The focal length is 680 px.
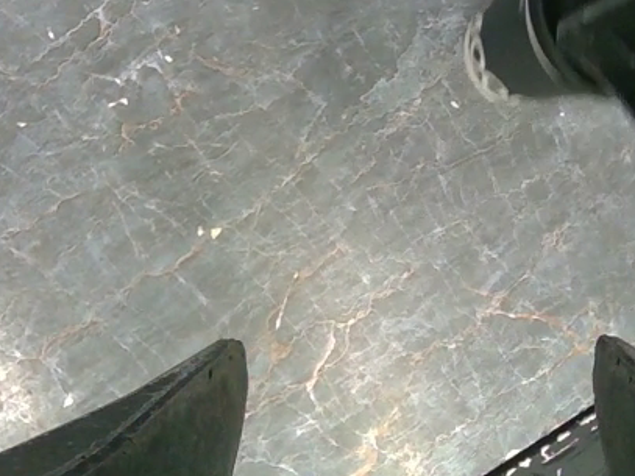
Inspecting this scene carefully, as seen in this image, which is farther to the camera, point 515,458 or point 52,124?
point 515,458

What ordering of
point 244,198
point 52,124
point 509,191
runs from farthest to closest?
point 509,191 > point 244,198 > point 52,124

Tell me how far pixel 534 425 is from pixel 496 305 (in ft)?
0.285

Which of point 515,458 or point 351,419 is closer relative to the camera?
point 351,419

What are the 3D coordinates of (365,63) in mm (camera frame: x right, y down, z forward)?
(29, -101, 396)

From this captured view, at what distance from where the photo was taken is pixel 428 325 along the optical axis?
40.7 cm

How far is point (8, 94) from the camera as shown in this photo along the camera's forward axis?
1.143 ft

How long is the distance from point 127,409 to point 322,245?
28.4 centimetres

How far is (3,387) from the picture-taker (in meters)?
0.348

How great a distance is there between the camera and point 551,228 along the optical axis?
43.1 cm

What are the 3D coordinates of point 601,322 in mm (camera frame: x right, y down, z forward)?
(197, 58, 443)

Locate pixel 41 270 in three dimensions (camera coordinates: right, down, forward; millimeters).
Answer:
(-132, 17, 352)

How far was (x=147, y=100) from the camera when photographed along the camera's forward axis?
0.365 m

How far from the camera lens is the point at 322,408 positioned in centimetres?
39.0

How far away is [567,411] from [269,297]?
219 millimetres

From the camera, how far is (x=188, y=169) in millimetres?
370

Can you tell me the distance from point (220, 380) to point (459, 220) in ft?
0.988

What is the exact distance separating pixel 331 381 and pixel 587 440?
193 mm

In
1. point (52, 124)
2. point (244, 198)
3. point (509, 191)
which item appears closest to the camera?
point (52, 124)

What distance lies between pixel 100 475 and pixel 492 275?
0.361 metres

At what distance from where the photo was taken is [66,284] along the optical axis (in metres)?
0.355

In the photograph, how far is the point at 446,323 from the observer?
0.411m
